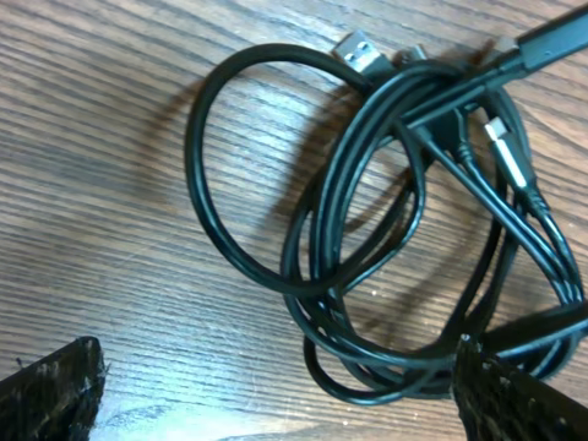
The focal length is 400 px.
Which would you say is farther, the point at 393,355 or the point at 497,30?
the point at 497,30

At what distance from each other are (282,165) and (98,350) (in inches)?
3.62

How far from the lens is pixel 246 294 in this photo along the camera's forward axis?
0.534ft

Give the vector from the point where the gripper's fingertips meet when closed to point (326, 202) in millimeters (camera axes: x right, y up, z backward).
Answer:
(14, 40, -35)

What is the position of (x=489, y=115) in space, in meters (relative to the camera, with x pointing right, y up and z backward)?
(0.077, 0.041, -0.158)

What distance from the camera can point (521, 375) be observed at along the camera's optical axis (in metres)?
0.076

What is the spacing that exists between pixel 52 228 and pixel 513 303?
0.206m

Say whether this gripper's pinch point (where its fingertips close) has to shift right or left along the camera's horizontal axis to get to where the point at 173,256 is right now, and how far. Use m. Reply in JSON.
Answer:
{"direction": "left", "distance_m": 0.044}

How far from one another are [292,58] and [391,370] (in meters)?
0.122

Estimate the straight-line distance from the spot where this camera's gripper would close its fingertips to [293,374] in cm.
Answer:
8.7

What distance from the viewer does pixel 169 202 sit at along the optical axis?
0.488ft

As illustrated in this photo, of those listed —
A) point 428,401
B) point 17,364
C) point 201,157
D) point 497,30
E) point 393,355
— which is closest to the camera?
point 201,157

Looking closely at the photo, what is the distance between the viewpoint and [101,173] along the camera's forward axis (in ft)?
0.463

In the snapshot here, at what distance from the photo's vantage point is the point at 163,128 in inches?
5.64

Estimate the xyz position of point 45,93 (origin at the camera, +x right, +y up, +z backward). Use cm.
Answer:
(-8.4, 4.3, -13.2)

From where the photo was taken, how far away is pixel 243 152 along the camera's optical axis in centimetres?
15.2

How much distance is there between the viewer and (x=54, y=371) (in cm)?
7.4

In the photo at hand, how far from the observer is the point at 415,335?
186 mm

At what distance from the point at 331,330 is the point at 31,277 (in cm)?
11.0

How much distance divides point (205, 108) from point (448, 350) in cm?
11.0

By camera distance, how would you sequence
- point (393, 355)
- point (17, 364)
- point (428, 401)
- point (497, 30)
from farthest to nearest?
point (428, 401) → point (497, 30) → point (17, 364) → point (393, 355)

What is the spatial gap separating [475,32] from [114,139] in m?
0.149

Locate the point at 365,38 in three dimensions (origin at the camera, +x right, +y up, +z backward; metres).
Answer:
(0.027, 0.070, -0.152)

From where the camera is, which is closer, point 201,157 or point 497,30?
point 201,157

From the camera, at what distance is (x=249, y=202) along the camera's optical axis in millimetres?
156

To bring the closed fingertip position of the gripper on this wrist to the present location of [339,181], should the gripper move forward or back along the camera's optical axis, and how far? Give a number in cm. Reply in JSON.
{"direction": "forward", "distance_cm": 3.4}

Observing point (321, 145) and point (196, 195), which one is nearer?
point (196, 195)
